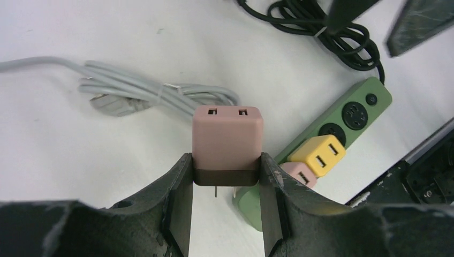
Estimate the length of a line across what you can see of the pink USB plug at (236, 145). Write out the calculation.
Real size ≈ 3.8 cm
Edge pixels: (192, 145), (261, 145)
Size in pixels = 261 - 192 = 69 px
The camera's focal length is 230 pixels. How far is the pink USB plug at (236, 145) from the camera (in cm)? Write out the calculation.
Distance = focal length · real size / size in pixels = 230 · 3.8 / 69 = 12.7 cm
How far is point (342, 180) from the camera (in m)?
0.301
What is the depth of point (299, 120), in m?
0.303
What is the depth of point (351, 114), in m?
0.285
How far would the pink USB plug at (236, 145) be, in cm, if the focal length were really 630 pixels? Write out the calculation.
Distance = focal length · real size / size in pixels = 630 · 3.8 / 69 = 34.7 cm
